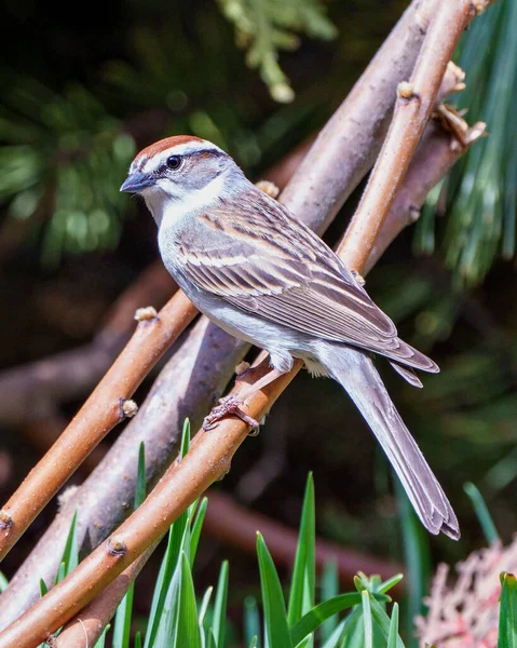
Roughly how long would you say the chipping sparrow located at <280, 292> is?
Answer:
136 mm.
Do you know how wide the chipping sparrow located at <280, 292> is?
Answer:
51 mm.
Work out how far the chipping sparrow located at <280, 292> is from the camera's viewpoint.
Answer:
370 mm.
